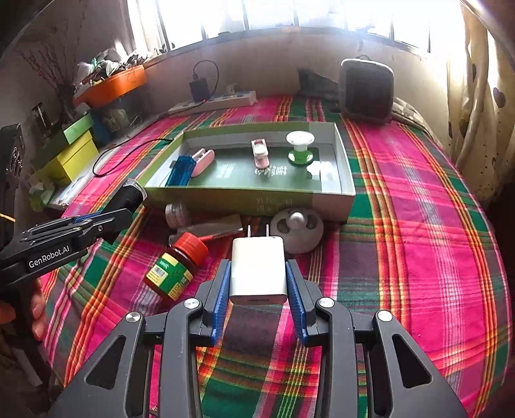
Before I do anything, I need to know how wide the white charger is. (in centimeters) Use a full sentence. -> The physical width of the white charger comes out to 3.2 cm.
What distance separates the pink clip located at (204,159) from the white charger located at (258,266)? (in centimeters) Use a full sentence. -> In the real scene, the pink clip located at (204,159) and the white charger located at (258,266) are separated by 19.6 cm, point to point.
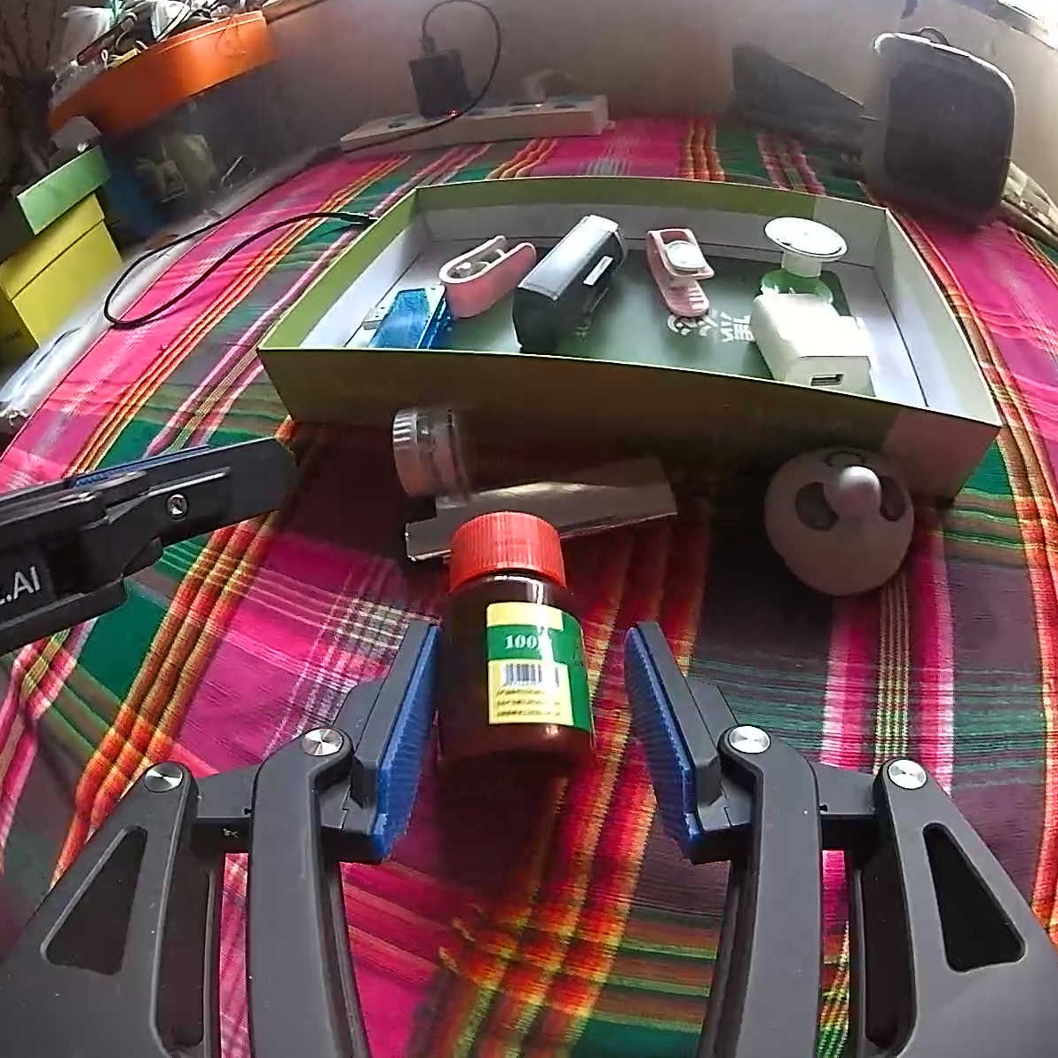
Before I do anything, I need to know how wide the bottle located at (514,690) is. (in centimeters) Use a full sentence. -> The physical width of the bottle located at (514,690) comes out to 2.9 cm.
What distance separates the box located at (643,382) from the bottle located at (514,690)? (in centimeters) Use a full sentence. -> In the real scene, the box located at (643,382) and the bottle located at (514,690) are separated by 8.6 cm, point to point.
